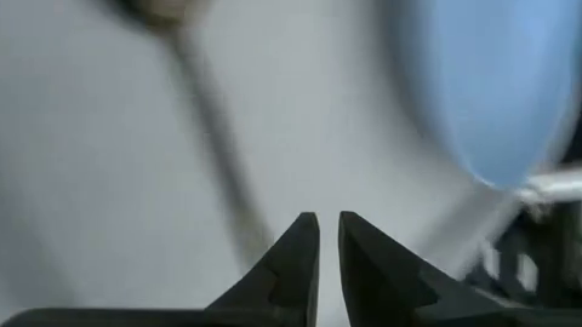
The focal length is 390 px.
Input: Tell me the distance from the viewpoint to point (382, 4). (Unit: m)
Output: It's roughly 0.189 meters from the lens.
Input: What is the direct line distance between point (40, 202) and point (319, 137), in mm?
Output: Estimated: 110 millimeters.
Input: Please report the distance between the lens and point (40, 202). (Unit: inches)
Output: Looks like 4.1 inches.
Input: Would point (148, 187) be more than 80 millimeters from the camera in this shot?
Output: Yes
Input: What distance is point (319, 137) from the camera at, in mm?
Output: 176 millimeters or so.
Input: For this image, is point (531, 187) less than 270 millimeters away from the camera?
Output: No
